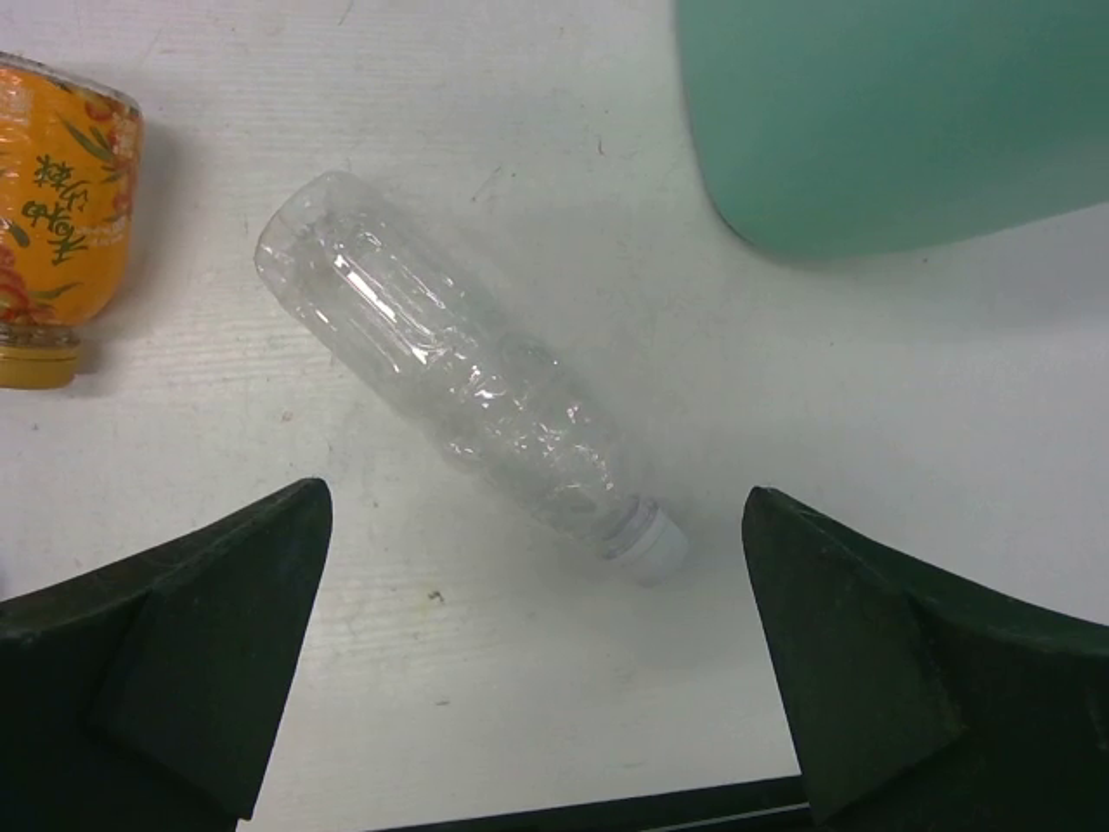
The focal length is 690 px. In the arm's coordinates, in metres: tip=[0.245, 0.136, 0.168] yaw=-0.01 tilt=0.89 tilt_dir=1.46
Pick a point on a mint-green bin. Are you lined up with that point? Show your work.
Mint-green bin: at (863, 125)
Going straight down, the gripper lands at: (502, 461)
Offset right in the picture ≈ 0.103 m
Offset up in the picture ≈ 0.106 m
Picture right, in the arm's axes = (cos(yaw), sin(yaw)) = (cos(-0.01), sin(-0.01)) = (1.000, -0.010)
Picture up, in the arm's axes = (-sin(yaw), cos(yaw)) = (0.010, 1.000)
Move = offset right × picture right + offset up × picture up = 0.103 × (1.000, -0.010) + 0.106 × (0.010, 1.000) = (0.104, 0.105) m
Target = tip + move = (0.245, 0.136) + (0.104, 0.105) = (0.349, 0.241) m
Distance to move = √(0.104² + 0.105²) = 0.148 m
Lined up (within 0.02 m)? 0.148 ≥ 0.02, so no
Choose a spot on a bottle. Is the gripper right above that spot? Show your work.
Bottle: at (71, 130)
Going straight down, the gripper lands at: (502, 461)
Offset right in the picture ≈ -0.153 m
Offset up in the picture ≈ 0.118 m
Picture right, in the arm's axes = (cos(yaw), sin(yaw)) = (cos(-0.01), sin(-0.01)) = (1.000, -0.010)
Picture up, in the arm's axes = (-sin(yaw), cos(yaw)) = (0.010, 1.000)
Move = offset right × picture right + offset up × picture up = -0.153 × (1.000, -0.010) + 0.118 × (0.010, 1.000) = (-0.152, 0.120) m
Target = tip + move = (0.245, 0.136) + (-0.152, 0.120) = (0.093, 0.256) m
Distance to move = √((-0.152)² + 0.120²) = 0.194 m
Lined up (within 0.02 m)? 0.194 ≥ 0.02, so no
